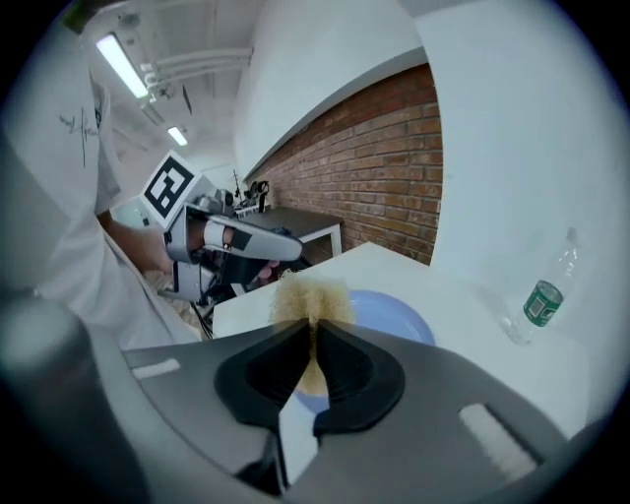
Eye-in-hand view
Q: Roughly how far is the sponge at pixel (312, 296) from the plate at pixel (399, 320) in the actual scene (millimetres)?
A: 235
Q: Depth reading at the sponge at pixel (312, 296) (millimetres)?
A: 121
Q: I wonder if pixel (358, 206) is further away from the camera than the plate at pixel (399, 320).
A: yes
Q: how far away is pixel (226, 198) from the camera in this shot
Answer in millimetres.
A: 172
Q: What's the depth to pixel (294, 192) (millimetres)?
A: 1492
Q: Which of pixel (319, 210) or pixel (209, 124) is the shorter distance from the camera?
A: pixel (319, 210)
